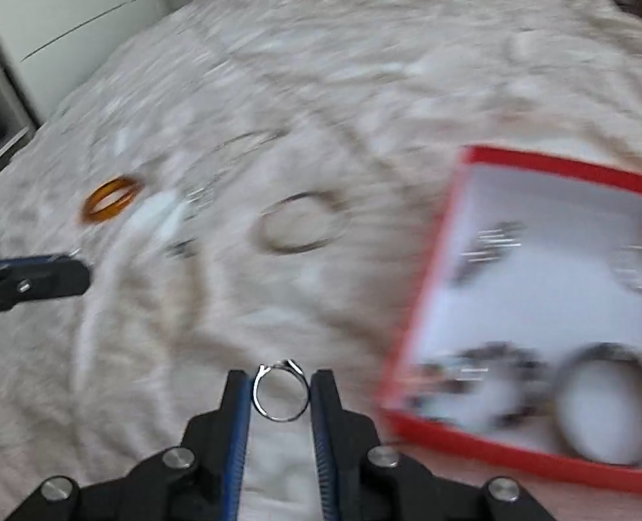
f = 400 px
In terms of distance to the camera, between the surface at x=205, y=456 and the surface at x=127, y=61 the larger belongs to the surface at x=127, y=61.
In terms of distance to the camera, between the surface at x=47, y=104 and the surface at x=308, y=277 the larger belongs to the surface at x=47, y=104.
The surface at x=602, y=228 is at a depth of 23.9 centimetres.
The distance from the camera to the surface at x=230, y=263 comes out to 28.4 centimetres.
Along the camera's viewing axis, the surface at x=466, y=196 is 28.3 centimetres out.
